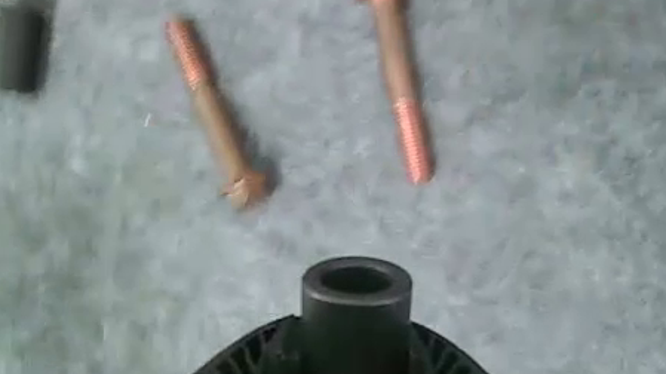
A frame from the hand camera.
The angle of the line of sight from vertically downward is 16°.
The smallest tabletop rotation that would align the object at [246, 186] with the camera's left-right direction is 62°.
